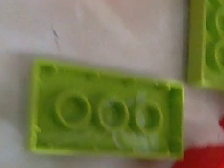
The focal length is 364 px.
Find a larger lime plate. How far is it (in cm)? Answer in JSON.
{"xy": [104, 109], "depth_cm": 13.8}
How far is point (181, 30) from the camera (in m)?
0.172
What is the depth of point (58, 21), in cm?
14.2
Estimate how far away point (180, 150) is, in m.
0.148
